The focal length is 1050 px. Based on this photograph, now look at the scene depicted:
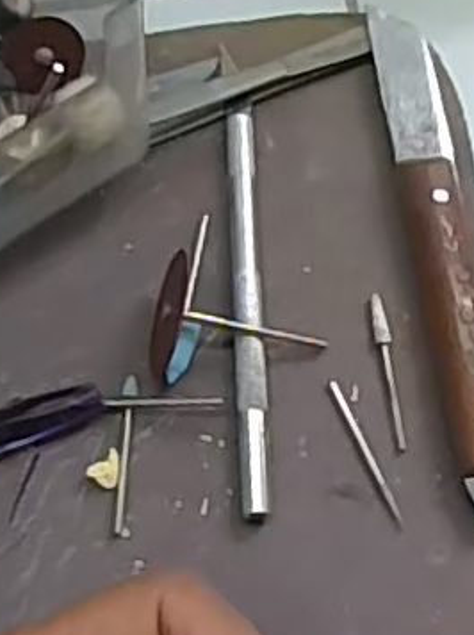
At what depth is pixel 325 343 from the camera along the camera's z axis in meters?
0.29

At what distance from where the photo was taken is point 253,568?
275 mm

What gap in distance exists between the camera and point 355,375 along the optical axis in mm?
291

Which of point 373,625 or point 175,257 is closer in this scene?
point 373,625

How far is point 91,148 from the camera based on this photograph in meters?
0.29

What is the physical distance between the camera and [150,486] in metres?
0.28

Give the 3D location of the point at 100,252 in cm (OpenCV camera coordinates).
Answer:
(-3.9, -1.9, 30.2)

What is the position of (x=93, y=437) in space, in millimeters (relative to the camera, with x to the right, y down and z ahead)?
(-39, 33, 284)

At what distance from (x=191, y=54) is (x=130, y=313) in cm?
8.4

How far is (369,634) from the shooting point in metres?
0.27

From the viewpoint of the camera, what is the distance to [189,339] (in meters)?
0.28

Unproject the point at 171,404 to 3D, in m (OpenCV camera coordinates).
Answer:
(-0.018, 0.024, 0.288)

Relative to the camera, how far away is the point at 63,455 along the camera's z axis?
283 mm

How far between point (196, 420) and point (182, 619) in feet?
0.25

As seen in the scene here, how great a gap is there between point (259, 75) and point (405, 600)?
6.09 inches

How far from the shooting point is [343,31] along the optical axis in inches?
12.76

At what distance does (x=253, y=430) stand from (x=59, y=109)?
10.2 cm

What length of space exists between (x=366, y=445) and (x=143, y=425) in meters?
0.06
